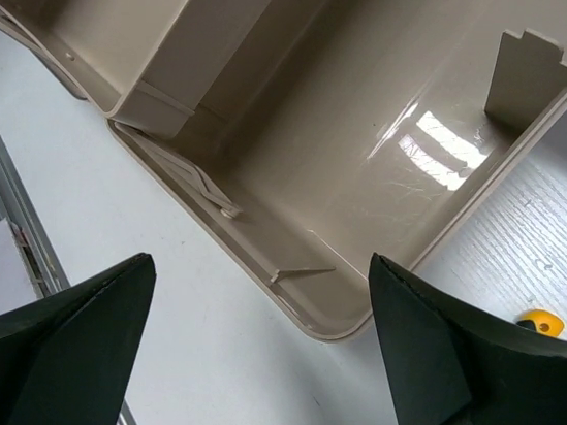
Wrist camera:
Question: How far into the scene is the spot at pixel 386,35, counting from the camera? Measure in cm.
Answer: 30.6

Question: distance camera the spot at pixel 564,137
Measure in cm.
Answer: 25.3

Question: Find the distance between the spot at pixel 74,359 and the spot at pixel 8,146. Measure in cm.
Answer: 49.8

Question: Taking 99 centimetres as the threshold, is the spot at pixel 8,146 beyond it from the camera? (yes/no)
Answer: No.

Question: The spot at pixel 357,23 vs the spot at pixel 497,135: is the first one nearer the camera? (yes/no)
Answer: No.

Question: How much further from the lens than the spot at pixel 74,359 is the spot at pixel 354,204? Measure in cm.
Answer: 20.8

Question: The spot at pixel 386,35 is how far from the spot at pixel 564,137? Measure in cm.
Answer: 14.1

